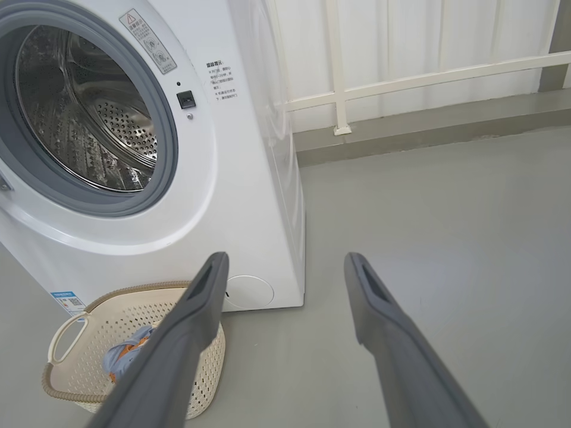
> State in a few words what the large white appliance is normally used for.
Washing clothes
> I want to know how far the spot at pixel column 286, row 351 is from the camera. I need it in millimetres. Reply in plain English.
About 551 millimeters.
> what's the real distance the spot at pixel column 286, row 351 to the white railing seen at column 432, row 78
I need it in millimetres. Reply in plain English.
It's about 1084 millimeters.
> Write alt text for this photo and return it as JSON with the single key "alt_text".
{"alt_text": "Two grey gripper fingers in front of an open white washing machine, with a cream basket of cloth on a grey floor."}
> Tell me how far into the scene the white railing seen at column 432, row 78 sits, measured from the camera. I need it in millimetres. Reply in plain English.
The camera is 1102 millimeters from the white railing seen at column 432, row 78.
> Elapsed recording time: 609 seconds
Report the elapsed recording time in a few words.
609 seconds
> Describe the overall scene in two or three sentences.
A white front-loading appliance with a round opening and a metal drum stands on a plain grey floor, with a light-coloured basket holding some bunched fabric in front of it. A white railing runs along a low ledge in the background. Two dark gripper fingers reach into the view from the bottom.
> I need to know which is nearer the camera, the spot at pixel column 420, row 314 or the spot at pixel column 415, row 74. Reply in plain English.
The spot at pixel column 420, row 314 is closer to the camera.
